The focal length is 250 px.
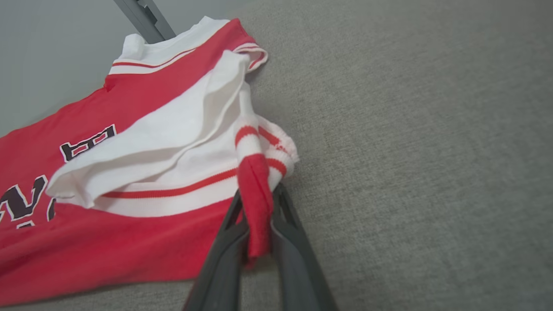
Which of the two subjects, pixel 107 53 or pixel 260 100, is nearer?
pixel 260 100

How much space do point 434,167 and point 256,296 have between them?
0.09 m

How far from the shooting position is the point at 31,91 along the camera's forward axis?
24.48 inches

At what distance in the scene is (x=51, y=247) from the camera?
0.425ft

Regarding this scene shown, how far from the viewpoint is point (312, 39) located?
185 mm

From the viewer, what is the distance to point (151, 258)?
0.11m

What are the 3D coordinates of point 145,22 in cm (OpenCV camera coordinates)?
(-30.7, -31.3, 55.0)

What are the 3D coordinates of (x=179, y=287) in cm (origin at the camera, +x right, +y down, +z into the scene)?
(-4.3, 5.9, 11.0)

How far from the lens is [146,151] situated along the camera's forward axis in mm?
124

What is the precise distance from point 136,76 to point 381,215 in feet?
0.77

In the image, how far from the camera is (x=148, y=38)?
57.5cm

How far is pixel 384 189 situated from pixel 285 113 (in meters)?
0.07

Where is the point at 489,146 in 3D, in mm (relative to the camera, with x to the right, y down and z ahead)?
(87, -4, 107)

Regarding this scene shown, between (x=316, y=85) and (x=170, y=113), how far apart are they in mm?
88

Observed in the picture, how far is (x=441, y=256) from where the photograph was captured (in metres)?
0.09

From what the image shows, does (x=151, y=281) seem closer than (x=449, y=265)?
No

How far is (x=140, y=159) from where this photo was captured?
12.6 centimetres

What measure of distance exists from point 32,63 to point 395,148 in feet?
2.78

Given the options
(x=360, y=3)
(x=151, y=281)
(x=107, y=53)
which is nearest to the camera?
(x=151, y=281)

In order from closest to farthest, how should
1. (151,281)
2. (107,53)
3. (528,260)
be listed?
1. (528,260)
2. (151,281)
3. (107,53)

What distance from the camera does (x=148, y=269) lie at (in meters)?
0.11

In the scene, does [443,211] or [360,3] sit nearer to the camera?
[443,211]

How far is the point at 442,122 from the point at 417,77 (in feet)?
0.11
